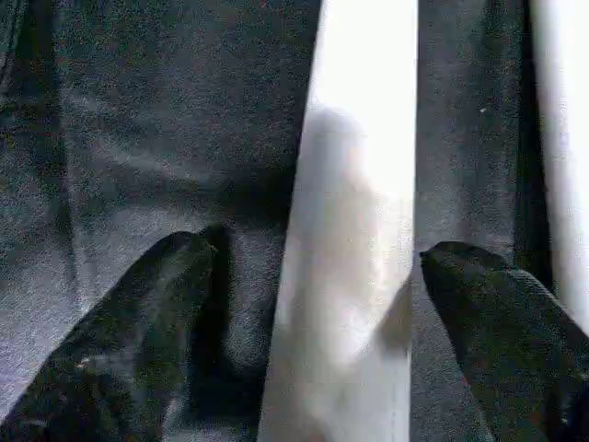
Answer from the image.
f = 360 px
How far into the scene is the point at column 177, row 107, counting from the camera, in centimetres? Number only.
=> 11.5
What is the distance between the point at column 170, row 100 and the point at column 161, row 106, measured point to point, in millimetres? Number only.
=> 3
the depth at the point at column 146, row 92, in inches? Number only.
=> 4.5
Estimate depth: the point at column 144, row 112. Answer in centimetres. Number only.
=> 11.3
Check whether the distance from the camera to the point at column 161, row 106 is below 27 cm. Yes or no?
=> Yes
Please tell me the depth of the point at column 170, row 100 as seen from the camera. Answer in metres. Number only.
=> 0.115
